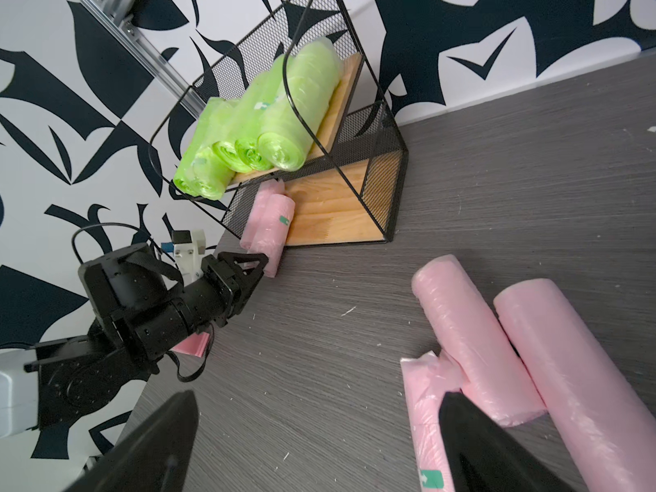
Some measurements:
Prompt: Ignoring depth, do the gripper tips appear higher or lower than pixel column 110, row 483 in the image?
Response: In the image, the gripper tips appear higher than pixel column 110, row 483.

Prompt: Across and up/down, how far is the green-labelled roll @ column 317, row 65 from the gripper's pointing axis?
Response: To center the green-labelled roll @ column 317, row 65 on the tool axis, the gripper moves 0.9 cm left and 11.9 cm up.

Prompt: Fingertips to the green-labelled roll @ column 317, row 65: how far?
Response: The fingertips are 30.0 cm from the green-labelled roll @ column 317, row 65.

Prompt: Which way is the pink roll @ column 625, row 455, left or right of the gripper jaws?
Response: I'm going with right.

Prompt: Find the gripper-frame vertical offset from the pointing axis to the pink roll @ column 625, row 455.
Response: The up/down offset of the pink roll @ column 625, row 455 from the tool axis, in the gripper frame, is 8.2 cm down.

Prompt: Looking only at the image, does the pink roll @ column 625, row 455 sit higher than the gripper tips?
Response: No.

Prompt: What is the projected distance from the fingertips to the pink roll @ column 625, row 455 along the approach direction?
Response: It's 3.1 cm.

